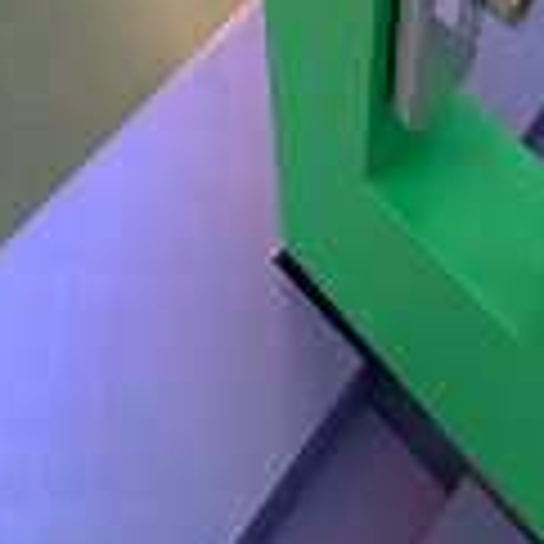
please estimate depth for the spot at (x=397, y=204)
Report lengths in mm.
I'd estimate 150 millimeters.

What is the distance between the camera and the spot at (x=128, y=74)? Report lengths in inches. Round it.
12 inches.

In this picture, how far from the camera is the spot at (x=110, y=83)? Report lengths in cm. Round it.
Around 30 centimeters.

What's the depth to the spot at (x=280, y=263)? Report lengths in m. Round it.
I'd say 0.21 meters.

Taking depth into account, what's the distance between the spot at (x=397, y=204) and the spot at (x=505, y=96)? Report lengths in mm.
Approximately 92 millimeters.

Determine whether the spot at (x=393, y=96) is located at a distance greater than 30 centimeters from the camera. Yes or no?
No.

